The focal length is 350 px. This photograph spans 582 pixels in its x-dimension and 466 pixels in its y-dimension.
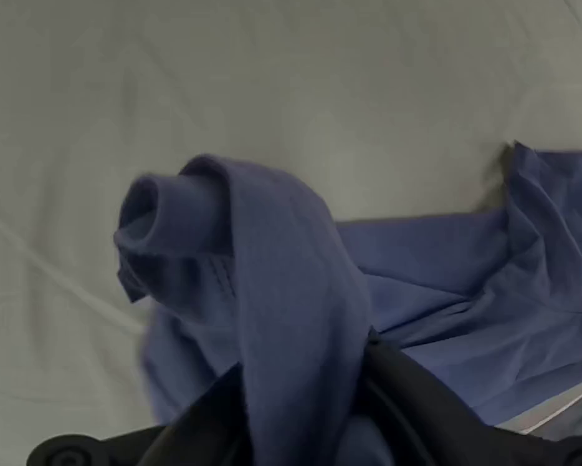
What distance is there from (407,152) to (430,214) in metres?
0.053

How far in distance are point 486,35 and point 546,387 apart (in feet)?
1.132

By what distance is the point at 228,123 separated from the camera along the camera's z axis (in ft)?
0.848

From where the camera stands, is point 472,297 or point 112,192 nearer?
point 472,297

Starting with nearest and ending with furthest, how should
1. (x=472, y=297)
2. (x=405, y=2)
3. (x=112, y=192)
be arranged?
1. (x=472, y=297)
2. (x=112, y=192)
3. (x=405, y=2)

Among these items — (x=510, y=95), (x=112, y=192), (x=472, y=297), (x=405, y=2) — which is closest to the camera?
(x=472, y=297)

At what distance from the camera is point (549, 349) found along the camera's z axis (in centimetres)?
19.8

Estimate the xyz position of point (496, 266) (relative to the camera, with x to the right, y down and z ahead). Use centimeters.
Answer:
(13.6, 2.7, 21.2)

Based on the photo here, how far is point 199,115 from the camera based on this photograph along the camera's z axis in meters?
0.260

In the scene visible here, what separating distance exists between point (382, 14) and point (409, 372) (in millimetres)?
343

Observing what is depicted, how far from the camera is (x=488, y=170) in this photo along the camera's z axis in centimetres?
25.2

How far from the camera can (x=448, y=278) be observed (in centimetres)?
21.0

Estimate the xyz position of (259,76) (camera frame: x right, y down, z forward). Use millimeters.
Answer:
(-28, -128, 272)

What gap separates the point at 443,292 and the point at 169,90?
0.257 m

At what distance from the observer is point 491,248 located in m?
0.217

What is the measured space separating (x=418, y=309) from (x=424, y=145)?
0.130 m

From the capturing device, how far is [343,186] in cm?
24.5

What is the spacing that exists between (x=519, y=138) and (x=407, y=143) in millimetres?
113

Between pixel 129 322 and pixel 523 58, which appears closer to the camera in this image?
pixel 129 322

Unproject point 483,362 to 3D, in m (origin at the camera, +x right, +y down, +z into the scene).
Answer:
(0.115, 0.085, 0.191)

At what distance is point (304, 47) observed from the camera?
11.16 inches

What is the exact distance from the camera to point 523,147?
0.811 ft

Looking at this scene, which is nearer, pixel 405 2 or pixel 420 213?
pixel 420 213
